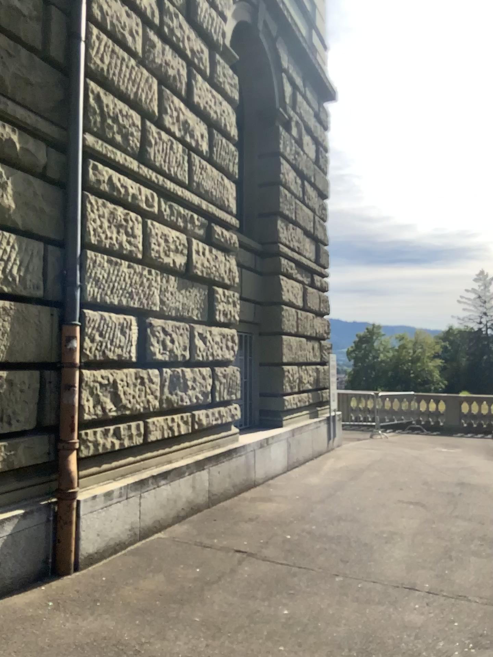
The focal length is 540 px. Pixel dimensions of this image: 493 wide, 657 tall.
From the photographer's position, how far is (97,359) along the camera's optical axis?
15.5 ft

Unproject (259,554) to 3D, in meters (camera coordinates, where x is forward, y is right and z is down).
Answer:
(4.57, 0.12, 1.96)

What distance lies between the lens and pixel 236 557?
4508 mm

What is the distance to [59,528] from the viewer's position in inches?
163

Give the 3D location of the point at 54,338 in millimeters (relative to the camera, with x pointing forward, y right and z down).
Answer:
(4320, -1526, 139)

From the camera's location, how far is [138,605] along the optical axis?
3.63 m

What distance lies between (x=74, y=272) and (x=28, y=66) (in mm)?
1648

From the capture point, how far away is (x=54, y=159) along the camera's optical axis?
4.53 m

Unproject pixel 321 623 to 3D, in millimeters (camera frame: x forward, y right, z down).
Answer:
(3475, 484, 1938)

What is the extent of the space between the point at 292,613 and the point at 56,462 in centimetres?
207

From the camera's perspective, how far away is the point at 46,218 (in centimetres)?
436

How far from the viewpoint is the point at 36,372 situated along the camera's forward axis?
4.18 m

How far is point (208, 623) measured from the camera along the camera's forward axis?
11.3ft

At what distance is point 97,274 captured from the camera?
482 centimetres

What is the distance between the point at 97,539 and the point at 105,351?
1556 millimetres
